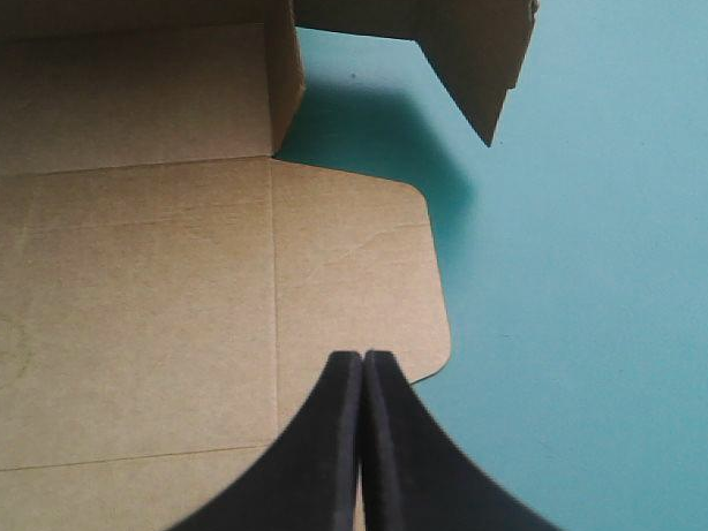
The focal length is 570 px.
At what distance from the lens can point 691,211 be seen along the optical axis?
34.5cm

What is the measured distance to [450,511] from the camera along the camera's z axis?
67mm

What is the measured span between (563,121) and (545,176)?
49mm

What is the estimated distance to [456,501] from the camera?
2.74 inches

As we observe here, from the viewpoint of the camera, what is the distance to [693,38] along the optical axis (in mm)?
414

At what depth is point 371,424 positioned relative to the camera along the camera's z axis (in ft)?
0.310

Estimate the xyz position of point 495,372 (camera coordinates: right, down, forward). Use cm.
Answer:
(7.4, 5.6, 30.1)

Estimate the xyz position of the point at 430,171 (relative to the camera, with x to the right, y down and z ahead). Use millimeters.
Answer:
(48, -60, 357)

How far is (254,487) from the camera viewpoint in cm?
7.2

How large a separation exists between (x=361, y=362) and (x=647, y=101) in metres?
0.366

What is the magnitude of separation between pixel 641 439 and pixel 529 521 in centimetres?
25.6

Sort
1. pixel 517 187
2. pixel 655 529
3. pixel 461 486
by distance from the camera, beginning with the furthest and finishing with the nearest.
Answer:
pixel 517 187 > pixel 655 529 > pixel 461 486

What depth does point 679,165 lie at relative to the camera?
365 millimetres

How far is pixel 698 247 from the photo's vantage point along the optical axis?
1.089 ft

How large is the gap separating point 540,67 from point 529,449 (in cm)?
26.3

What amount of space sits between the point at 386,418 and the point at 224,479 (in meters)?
0.206

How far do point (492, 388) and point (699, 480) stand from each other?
0.333ft

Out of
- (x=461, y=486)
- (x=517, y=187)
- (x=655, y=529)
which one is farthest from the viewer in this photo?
(x=517, y=187)

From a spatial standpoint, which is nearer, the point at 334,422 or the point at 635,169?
the point at 334,422

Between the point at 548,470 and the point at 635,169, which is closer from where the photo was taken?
the point at 548,470

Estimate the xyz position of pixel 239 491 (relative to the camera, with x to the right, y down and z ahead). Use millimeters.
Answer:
(-14, 28, 71)

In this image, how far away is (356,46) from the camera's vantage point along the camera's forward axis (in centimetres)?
40.4

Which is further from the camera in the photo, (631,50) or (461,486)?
(631,50)
